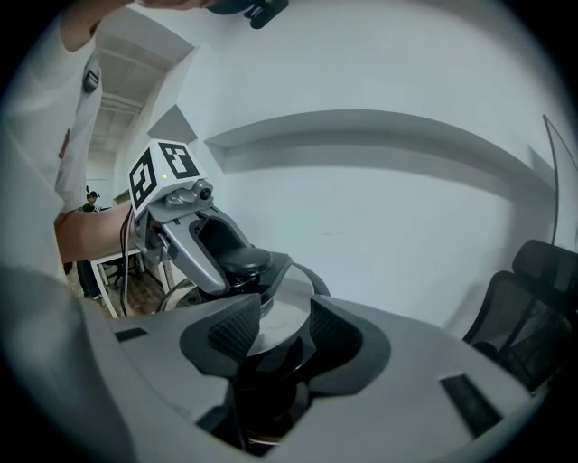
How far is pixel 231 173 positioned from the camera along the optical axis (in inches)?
27.00

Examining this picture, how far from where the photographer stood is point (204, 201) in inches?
6.59

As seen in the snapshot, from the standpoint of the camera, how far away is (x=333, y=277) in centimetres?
57.5

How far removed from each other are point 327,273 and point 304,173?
1.476ft

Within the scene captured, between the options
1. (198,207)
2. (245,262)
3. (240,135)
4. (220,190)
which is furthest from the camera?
(220,190)

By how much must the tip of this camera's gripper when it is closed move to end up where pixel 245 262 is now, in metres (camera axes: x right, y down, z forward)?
(-0.038, -0.018, 0.028)

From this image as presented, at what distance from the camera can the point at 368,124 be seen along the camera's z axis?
37.9 cm

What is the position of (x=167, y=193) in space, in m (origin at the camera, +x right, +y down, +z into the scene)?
(-0.132, -0.038, 0.117)

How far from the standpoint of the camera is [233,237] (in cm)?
19.2

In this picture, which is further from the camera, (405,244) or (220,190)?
(220,190)

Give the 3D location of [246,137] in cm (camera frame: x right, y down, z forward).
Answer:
(-19.9, -42.4, 54.8)

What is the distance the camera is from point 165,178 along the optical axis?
105 mm

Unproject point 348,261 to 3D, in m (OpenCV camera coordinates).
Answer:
(0.250, 0.140, 0.546)

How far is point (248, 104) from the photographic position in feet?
1.401

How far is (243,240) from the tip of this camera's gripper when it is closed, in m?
0.116

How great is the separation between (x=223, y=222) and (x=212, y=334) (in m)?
0.149

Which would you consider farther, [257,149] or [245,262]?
[257,149]

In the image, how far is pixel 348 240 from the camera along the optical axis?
0.535 metres

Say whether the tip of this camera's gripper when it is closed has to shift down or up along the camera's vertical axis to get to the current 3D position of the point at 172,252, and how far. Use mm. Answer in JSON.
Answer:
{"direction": "up", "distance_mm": 29}

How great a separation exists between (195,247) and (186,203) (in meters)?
0.057

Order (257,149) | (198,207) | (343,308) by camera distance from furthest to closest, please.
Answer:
(257,149), (198,207), (343,308)

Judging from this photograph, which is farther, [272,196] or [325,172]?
[272,196]

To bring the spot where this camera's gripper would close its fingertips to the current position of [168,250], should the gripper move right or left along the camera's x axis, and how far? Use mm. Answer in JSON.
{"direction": "left", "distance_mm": 118}

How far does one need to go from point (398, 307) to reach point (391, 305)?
0.043m

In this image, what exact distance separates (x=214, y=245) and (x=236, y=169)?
616 millimetres

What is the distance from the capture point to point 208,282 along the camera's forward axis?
11.4 centimetres

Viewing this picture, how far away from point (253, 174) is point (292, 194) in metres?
0.233
